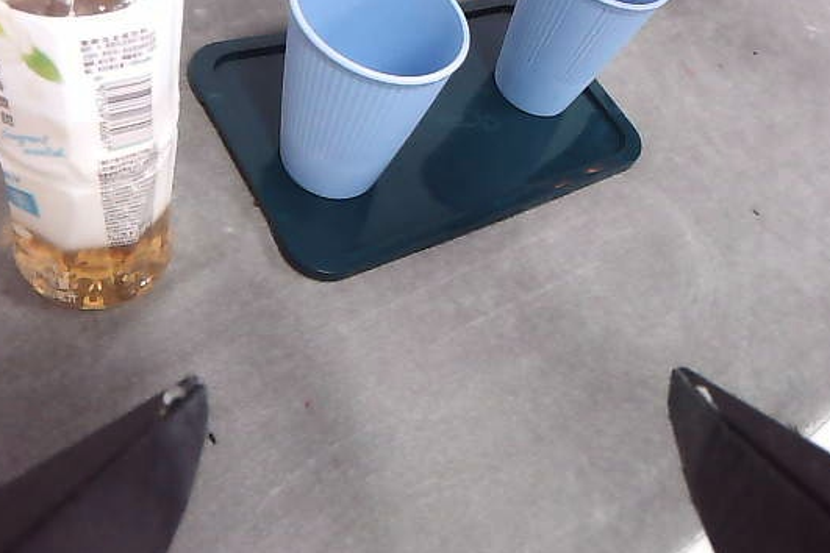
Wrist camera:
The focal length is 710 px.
Which gripper side, left or right, should face the green leaf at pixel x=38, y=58 for a sideways push, as the camera sees it?
left
Swiping the green leaf toward the gripper: right or left, from the camera's view?
right
